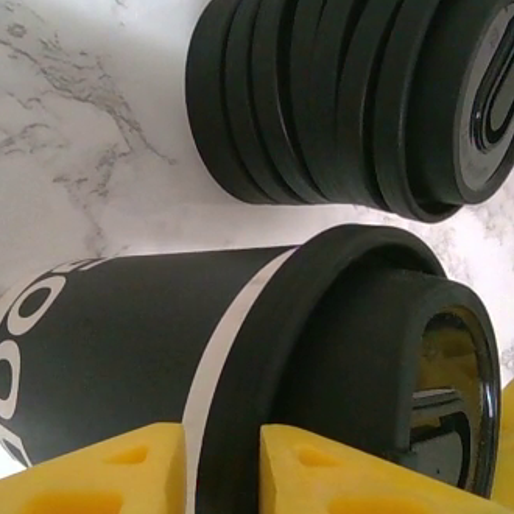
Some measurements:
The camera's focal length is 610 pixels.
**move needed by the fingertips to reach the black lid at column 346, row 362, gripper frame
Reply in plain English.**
The move is 2.0 cm right, 0.8 cm up and 1.4 cm forward.

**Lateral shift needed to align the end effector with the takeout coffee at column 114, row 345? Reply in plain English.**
Approximately 2.4 cm left.

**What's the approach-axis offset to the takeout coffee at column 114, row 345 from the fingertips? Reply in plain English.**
Around 3.7 cm to go.

